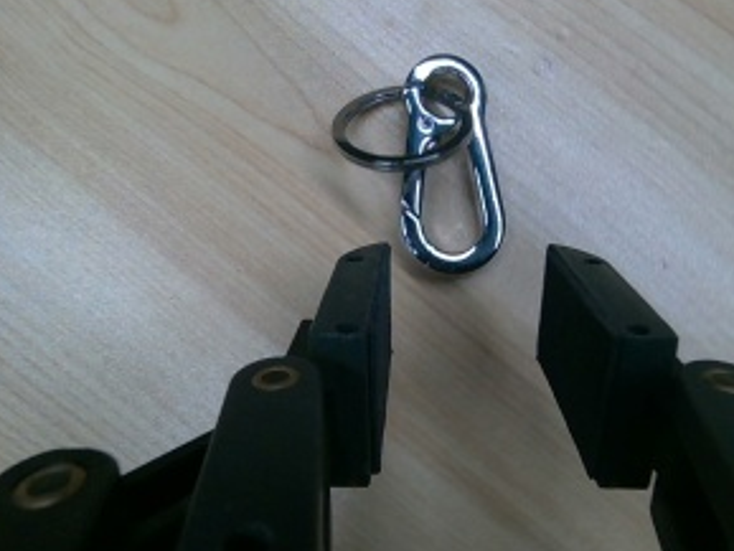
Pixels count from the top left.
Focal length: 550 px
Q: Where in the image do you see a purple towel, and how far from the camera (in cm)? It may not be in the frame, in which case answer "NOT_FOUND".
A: NOT_FOUND
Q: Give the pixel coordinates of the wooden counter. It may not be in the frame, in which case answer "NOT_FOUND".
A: (74, 158)
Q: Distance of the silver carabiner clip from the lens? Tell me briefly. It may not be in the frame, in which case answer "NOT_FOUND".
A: 12.6 centimetres.
